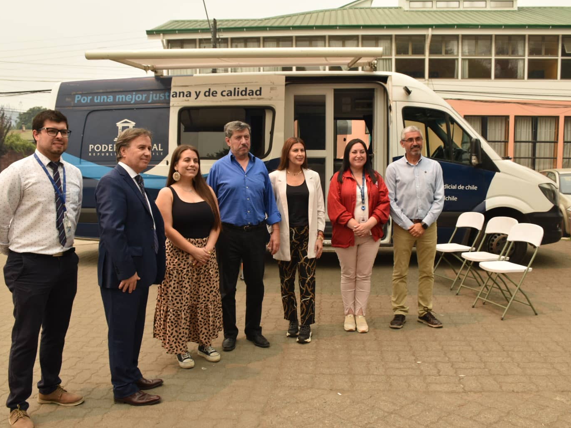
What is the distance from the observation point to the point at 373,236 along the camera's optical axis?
5092 mm

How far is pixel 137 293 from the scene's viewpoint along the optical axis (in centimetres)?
363

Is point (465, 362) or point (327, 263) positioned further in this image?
point (327, 263)

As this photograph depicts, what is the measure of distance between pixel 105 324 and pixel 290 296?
198 centimetres

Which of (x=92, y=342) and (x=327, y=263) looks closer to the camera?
(x=92, y=342)

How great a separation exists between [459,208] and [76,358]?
5441 mm

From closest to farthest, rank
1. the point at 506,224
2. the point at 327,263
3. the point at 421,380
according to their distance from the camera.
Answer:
the point at 421,380 < the point at 506,224 < the point at 327,263

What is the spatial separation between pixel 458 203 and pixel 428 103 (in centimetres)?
148

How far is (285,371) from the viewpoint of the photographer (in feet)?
13.9

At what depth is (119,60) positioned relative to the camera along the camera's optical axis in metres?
7.31

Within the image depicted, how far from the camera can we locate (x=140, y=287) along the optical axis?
363 cm

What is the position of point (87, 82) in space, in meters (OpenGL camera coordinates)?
(-2.93, 1.95, -8.15)

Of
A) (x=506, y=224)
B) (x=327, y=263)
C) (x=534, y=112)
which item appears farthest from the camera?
(x=534, y=112)

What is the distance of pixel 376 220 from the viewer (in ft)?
16.4

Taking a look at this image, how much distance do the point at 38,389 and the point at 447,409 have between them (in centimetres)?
271

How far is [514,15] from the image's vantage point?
81.7ft

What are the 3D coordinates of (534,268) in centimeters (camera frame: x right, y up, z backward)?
(368, -80, -811)

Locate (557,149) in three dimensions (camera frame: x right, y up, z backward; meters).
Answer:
(11.57, 2.73, -23.31)

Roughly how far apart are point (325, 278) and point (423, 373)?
11.5 feet

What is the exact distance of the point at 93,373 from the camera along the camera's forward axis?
14.0 feet

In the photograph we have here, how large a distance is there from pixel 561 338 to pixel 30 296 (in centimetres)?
436

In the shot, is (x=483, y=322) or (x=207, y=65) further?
(x=207, y=65)

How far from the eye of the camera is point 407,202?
5259mm
